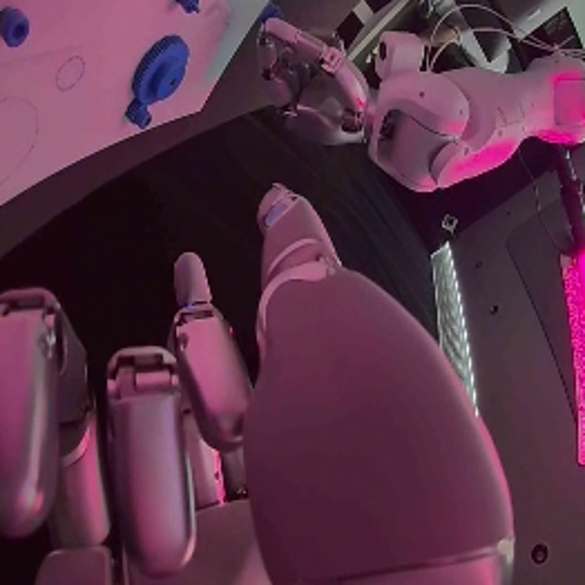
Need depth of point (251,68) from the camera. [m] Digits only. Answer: 0.466
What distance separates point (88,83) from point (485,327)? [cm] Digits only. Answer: 266.5
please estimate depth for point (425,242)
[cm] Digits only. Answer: 321.3
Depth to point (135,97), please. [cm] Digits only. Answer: 24.7
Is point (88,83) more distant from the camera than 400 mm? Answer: No.
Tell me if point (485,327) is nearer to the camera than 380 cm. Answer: Yes.
